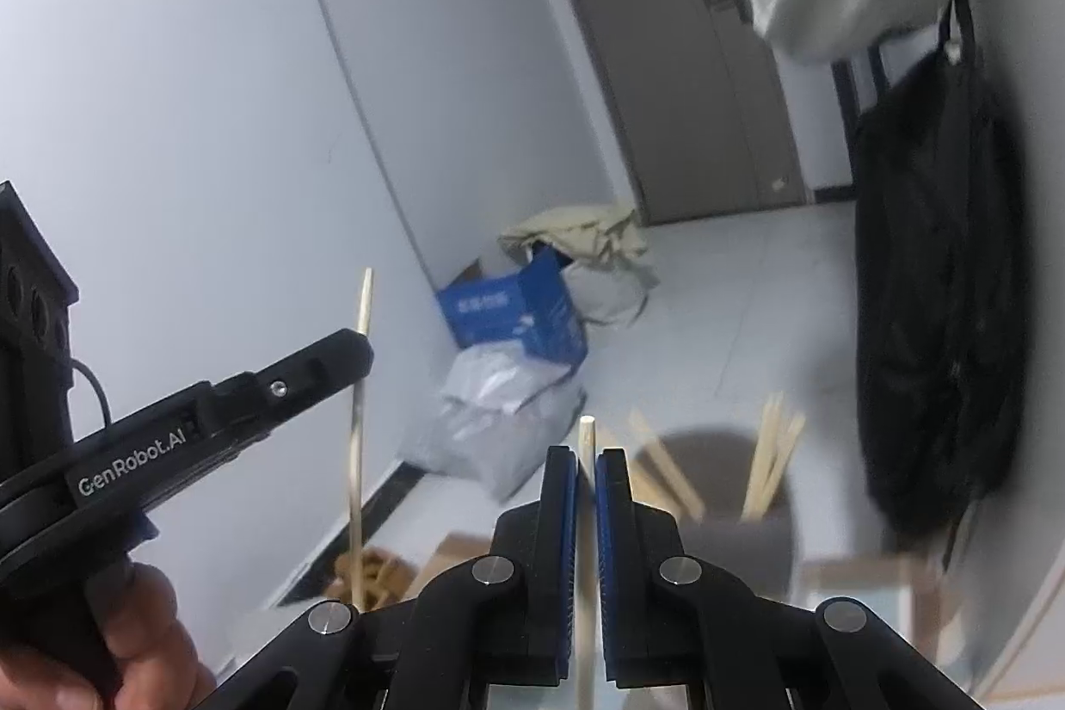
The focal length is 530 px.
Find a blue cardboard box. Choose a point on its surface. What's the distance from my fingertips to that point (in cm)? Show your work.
Where the fingertips would meet: pixel (589, 473), depth ≈ 12.9 cm
Blue cardboard box: pixel (529, 306), depth ≈ 131.6 cm
Ahead = object depth − fingertip depth = 131.6 − 12.9 = 118.7 cm
Right of the fingertips ≈ -13.9 cm
Down from the fingertips ≈ -8.8 cm
Distance = √(ahead² + right² + down²) = √(118.7² + (-13.9)² + (-8.8)²) = 119.8 cm
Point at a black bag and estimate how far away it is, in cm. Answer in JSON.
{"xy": [940, 186], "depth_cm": 28.6}
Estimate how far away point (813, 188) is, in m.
2.089
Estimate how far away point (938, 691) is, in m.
0.049
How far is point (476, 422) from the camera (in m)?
1.203
